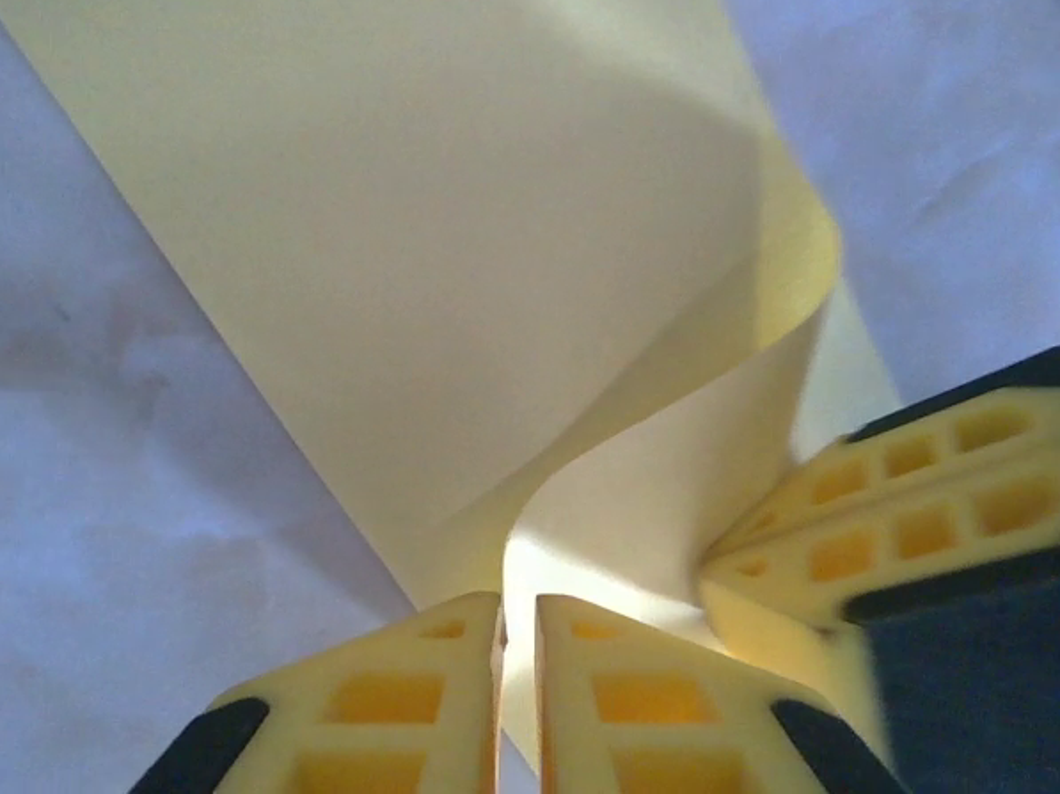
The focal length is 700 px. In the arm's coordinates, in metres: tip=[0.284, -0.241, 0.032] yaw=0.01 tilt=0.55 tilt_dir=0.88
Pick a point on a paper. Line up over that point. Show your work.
Paper: pixel (476, 190)
Spot straight below the gripper: (476, 583)
Offset right in the image ≈ -0.001 m
Offset up in the image ≈ 0.062 m
Image right, in the arm's axes = (cos(yaw), sin(yaw)) = (cos(0.01), sin(0.01)) = (1.000, 0.010)
Image up, in the arm's axes = (-sin(yaw), cos(yaw)) = (-0.010, 1.000)
Move = offset right · image right + offset up · image up = -0.001 · (1.000, 0.010) + 0.062 · (-0.010, 1.000) = (-0.002, 0.062) m
Target = tip + move = (0.284, -0.241) + (-0.002, 0.062) = (0.282, -0.179) m
Length of the move = √((-0.002)² + 0.062²) = 0.062 m
Lined up to begin with (within 0.02 m)? 0.062 ≥ 0.02, so no
